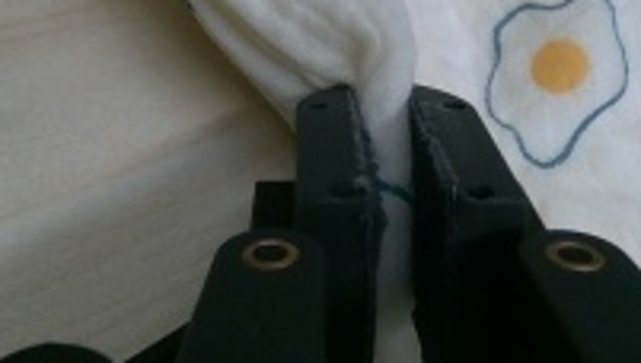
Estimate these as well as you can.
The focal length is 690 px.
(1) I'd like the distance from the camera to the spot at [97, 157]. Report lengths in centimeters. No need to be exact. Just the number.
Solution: 11
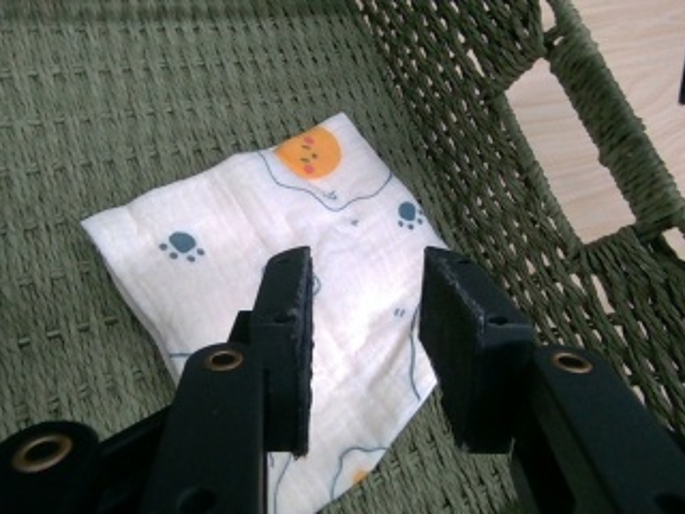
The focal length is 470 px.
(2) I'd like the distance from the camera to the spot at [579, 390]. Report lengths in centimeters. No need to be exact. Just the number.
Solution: 6
